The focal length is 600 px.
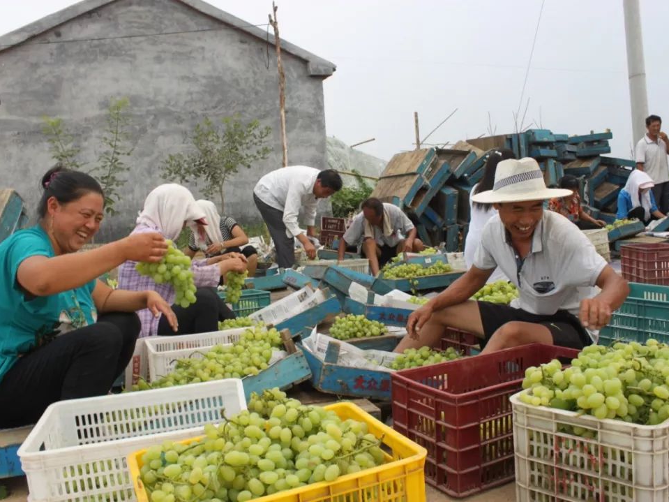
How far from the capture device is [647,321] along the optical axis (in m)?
3.65

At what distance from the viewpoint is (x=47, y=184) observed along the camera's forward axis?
2.65m

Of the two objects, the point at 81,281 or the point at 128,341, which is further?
the point at 128,341

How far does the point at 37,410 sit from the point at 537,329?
2339 millimetres

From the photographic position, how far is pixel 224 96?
14561 millimetres

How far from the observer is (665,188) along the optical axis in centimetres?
1100

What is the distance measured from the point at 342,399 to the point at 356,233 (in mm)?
4603

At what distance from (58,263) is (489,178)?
10.7 feet

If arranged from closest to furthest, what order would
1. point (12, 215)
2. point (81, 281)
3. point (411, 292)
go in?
point (81, 281) → point (12, 215) → point (411, 292)

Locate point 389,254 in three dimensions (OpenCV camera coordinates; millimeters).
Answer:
(744, 47, 8114)

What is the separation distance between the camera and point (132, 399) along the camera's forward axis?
238 cm

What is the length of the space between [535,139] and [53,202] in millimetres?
10651

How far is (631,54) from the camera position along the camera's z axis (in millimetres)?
11937

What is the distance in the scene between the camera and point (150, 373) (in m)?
3.36

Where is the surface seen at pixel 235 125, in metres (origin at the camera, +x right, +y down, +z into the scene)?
(-2.26, -2.87, 13.69)

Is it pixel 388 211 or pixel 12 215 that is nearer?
pixel 12 215

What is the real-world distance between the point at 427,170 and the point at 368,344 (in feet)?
21.3

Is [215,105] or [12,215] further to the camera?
[215,105]

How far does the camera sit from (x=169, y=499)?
1.47 m

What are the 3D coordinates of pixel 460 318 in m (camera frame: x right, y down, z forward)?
(0.74, 0.40, 3.52)

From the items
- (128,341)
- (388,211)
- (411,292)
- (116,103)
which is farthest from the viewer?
(116,103)

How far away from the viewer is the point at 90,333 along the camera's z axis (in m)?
2.55

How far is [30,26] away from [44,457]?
44.0 feet
